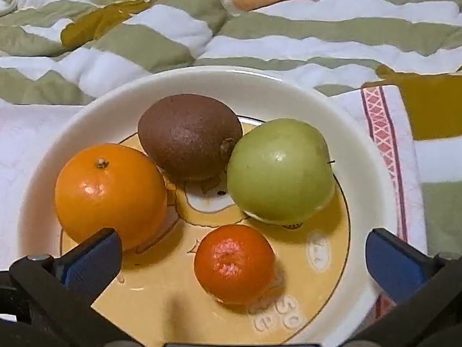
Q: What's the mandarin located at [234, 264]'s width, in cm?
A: The mandarin located at [234, 264] measures 3.6cm across.
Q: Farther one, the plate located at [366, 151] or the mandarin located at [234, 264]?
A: Looking at the plate located at [366, 151] and the mandarin located at [234, 264], the one further back is the plate.
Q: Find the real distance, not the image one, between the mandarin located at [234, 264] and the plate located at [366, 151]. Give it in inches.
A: The distance of the mandarin located at [234, 264] from the plate located at [366, 151] is about 3.7in.
